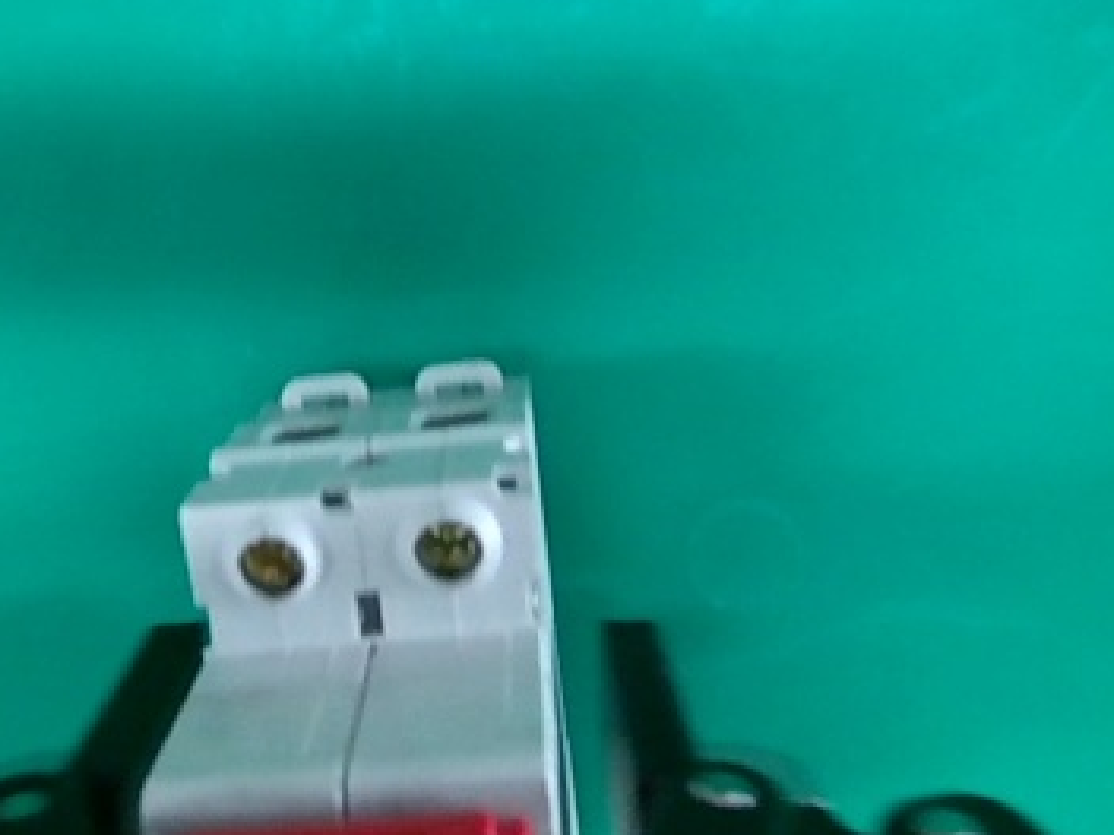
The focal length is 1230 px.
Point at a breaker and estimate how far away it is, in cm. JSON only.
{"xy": [359, 792], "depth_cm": 10.4}
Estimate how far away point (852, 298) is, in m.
0.16
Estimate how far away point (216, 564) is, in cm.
12.6
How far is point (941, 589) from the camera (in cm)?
16.7
